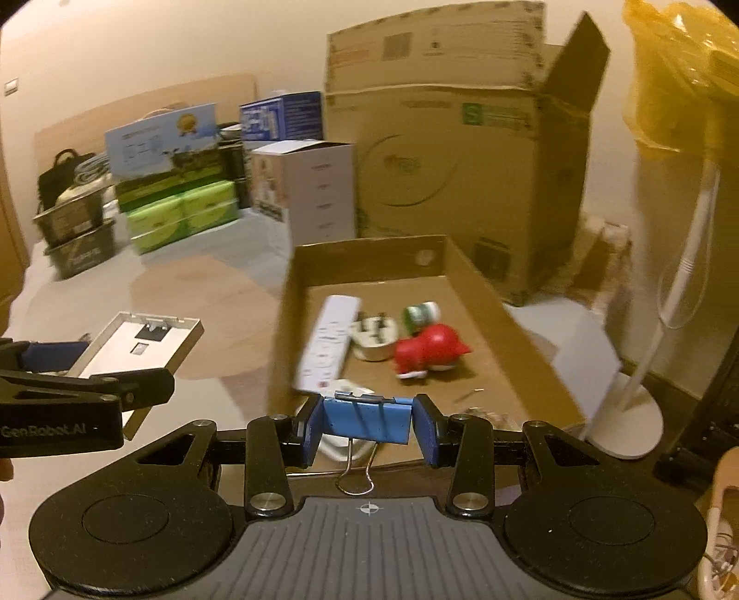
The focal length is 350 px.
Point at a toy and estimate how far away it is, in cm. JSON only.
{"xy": [437, 349], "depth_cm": 31.1}
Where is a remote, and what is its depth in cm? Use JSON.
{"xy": [324, 355], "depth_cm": 34.1}
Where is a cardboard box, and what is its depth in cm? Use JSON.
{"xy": [465, 117], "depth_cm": 35.6}
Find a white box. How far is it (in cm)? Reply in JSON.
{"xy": [301, 182], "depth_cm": 49.1}
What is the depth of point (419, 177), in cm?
45.2
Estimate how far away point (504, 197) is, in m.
0.37
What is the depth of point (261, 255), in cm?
58.1
